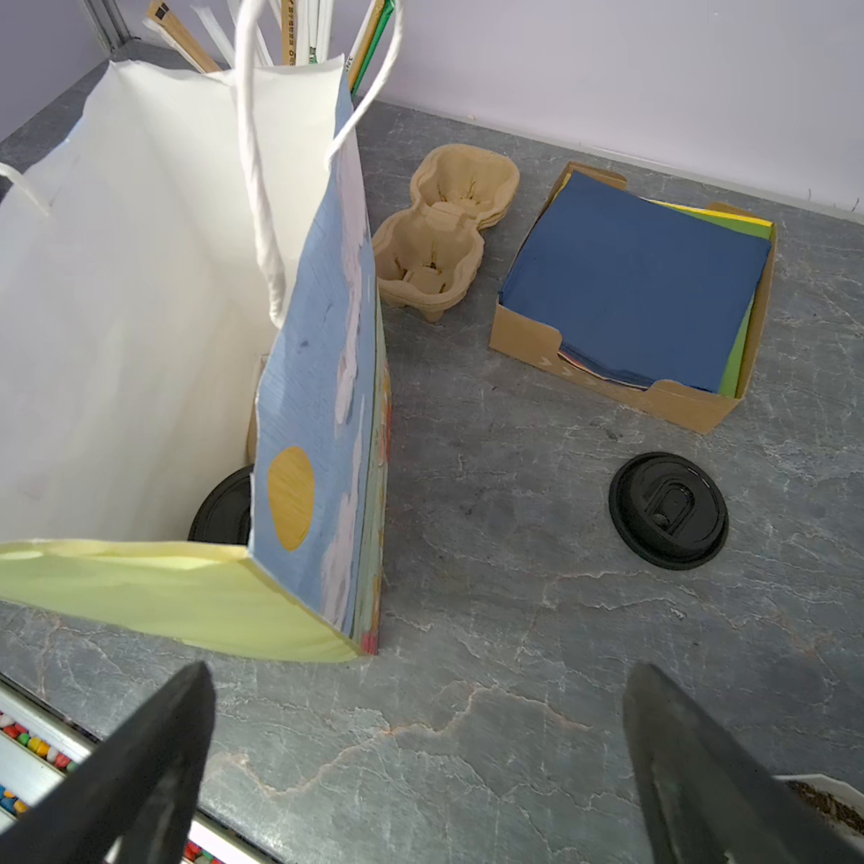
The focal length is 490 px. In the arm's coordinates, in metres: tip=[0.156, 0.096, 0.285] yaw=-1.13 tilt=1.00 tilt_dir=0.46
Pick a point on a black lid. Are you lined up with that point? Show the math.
Black lid: pixel (665, 496)
Where the gripper would land if it went straight down: (425, 711)
Gap right in the picture ≈ 0.192 m
Gap up in the picture ≈ 0.136 m
Picture right, in the arm's axes = (cos(yaw), sin(yaw)) = (cos(-1.13), sin(-1.13)) = (0.427, -0.904)
Picture up, in the arm's axes = (-sin(yaw), cos(yaw)) = (0.904, 0.427)
Move = gap right × picture right + gap up × picture up = 0.192 × (0.427, -0.904) + 0.136 × (0.904, 0.427) = (0.205, -0.115) m
New position = tip + move = (0.156, 0.096) + (0.205, -0.115) = (0.361, -0.019) m
Distance to move = √(0.205² + (-0.115)²) = 0.235 m
Lined up (within 0.02 m)? 0.235 ≥ 0.02, so no
